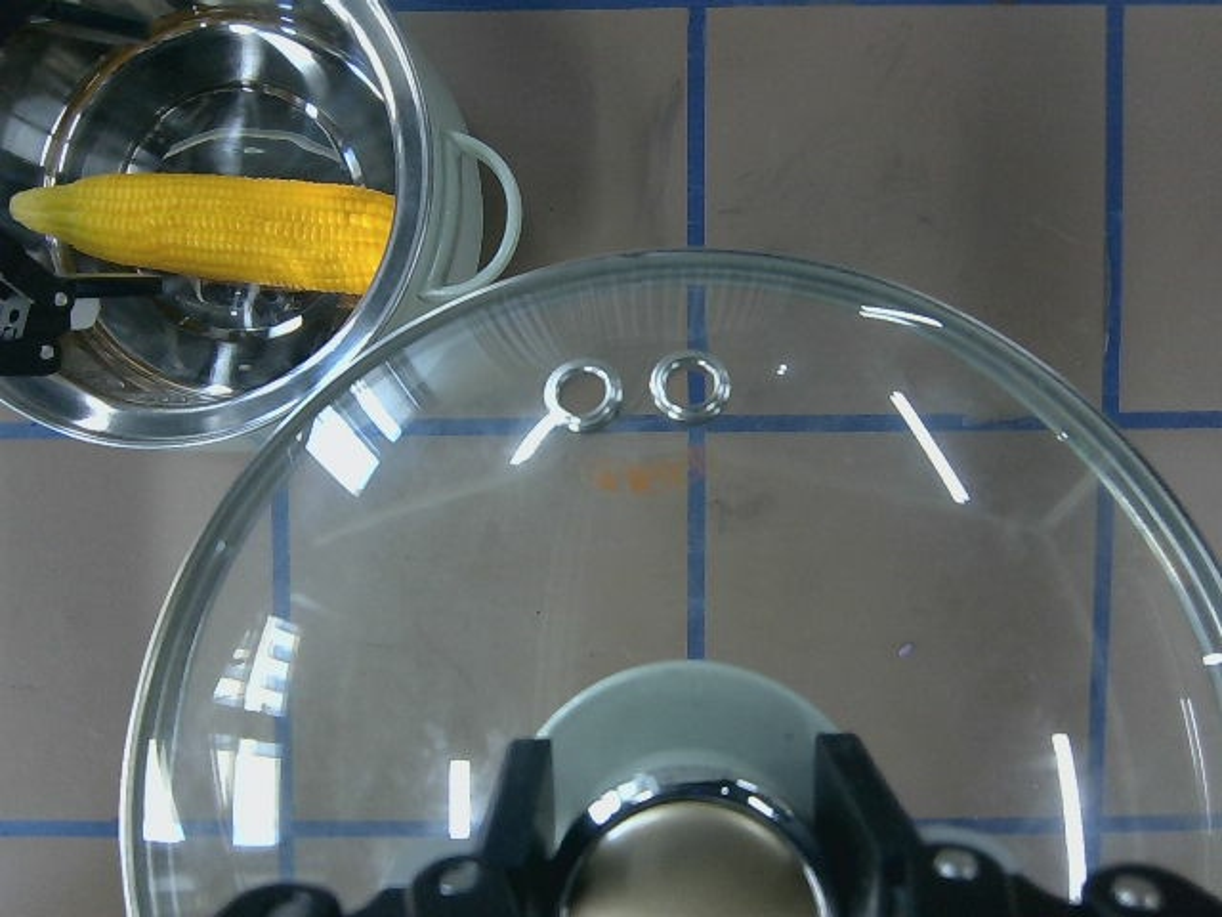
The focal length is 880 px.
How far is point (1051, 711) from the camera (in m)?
0.484
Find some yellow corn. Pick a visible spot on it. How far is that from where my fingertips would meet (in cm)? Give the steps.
Where the fingertips would meet: at (682, 784), depth ≈ 16.0 cm
Yellow corn: at (214, 228), depth ≈ 40.6 cm
Ahead = object depth - fingertip depth = 40.6 - 16.0 = 24.6 cm
Right of the fingertips ≈ -19.9 cm
Down from the fingertips ≈ -16.3 cm
Straight-line distance = sqrt(ahead^2 + right^2 + down^2) = sqrt(24.6^2 + (-19.9)^2 + (-16.3)^2) = 35.6 cm
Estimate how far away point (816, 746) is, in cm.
15.5
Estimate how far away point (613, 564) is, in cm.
47.5
